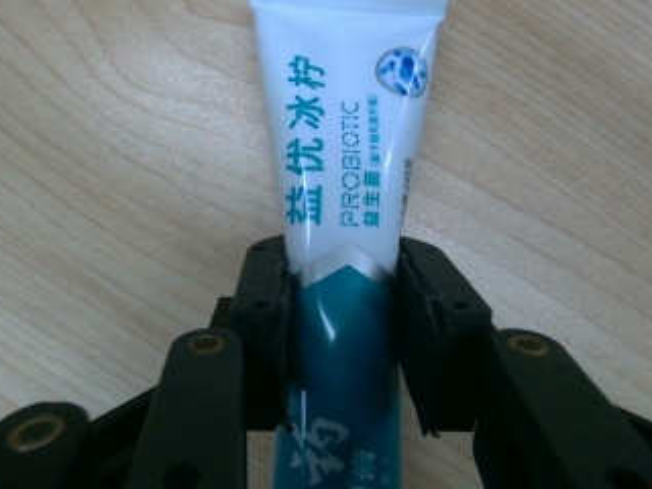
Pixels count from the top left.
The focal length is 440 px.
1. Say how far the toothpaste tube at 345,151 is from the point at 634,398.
4.0 inches.
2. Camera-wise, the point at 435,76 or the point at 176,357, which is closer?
The point at 176,357.
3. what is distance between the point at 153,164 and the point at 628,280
5.0 inches.
